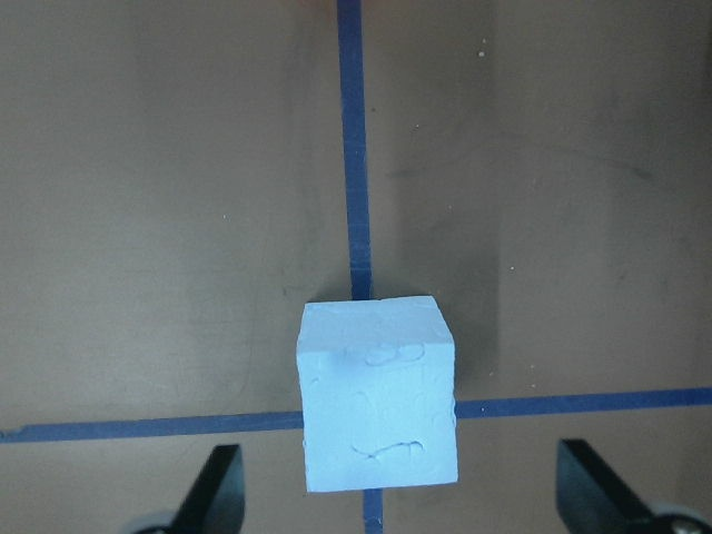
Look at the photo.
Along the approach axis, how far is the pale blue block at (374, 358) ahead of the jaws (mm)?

32 millimeters.

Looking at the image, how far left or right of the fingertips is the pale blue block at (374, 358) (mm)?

Probably 6 millimeters left.

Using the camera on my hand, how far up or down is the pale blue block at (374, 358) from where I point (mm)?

Approximately 21 millimeters up.

